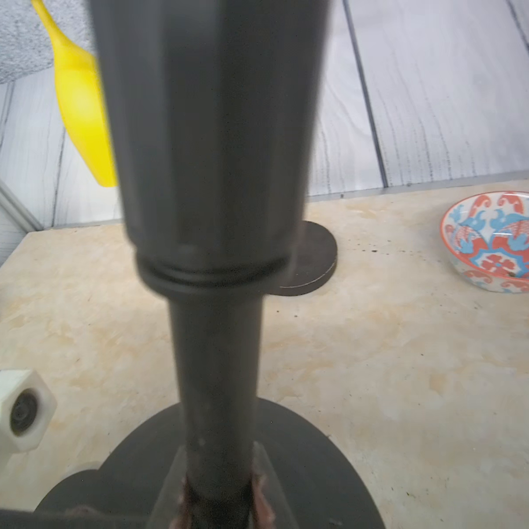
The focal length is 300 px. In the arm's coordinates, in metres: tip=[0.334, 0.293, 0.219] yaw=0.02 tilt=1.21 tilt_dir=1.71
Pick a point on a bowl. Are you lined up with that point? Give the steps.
Bowl: at (523, 241)
Going straight down, the gripper lands at: (299, 521)
Offset right in the image ≈ 0.270 m
Offset up in the image ≈ 0.215 m
Image right, in the arm's axes = (cos(yaw), sin(yaw)) = (cos(0.02), sin(0.02)) = (1.000, 0.020)
Image up, in the arm's axes = (-sin(yaw), cos(yaw)) = (-0.020, 1.000)
Move = offset right × image right + offset up × image up = 0.270 × (1.000, 0.020) + 0.215 × (-0.020, 1.000) = (0.266, 0.220) m
Target = tip + move = (0.334, 0.293) + (0.266, 0.220) = (0.600, 0.513) m
Length of the move = √(0.266² + 0.220²) = 0.345 m
Lined up (within 0.02 m)? 0.345 ≥ 0.02, so no
